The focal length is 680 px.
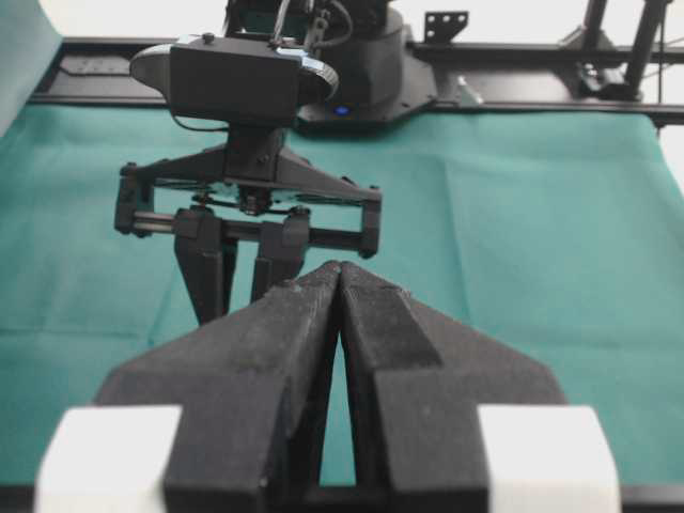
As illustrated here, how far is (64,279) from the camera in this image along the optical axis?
580 millimetres

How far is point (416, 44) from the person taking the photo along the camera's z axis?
894 millimetres

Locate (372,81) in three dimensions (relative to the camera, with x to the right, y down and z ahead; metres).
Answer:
(0.047, -0.186, 0.743)

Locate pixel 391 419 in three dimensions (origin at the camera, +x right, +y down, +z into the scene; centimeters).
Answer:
(0.5, 1.4, 5.6)

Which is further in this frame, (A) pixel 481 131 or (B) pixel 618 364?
(A) pixel 481 131

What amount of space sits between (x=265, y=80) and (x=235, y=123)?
0.03m

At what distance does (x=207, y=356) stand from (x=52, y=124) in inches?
30.84

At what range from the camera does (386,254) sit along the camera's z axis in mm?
605

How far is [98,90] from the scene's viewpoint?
2.714 feet

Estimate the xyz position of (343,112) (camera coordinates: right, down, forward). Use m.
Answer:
(0.015, -0.154, 0.752)

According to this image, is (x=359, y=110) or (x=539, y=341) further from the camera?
(x=359, y=110)

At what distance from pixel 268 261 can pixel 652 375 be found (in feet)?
1.10

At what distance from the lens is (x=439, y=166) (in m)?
0.72

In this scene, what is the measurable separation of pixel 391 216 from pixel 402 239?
0.04 m

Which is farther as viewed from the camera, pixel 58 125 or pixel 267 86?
pixel 58 125

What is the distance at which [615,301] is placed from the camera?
56.6cm

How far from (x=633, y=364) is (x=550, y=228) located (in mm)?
166

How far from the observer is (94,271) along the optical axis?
0.59 meters

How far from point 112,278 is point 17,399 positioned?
0.450 feet

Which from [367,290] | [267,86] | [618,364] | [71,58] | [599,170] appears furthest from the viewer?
[71,58]

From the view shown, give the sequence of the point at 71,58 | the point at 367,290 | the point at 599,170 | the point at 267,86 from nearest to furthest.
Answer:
1. the point at 367,290
2. the point at 267,86
3. the point at 599,170
4. the point at 71,58

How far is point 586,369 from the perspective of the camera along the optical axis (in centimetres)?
51.1

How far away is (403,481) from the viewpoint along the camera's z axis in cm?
5.0
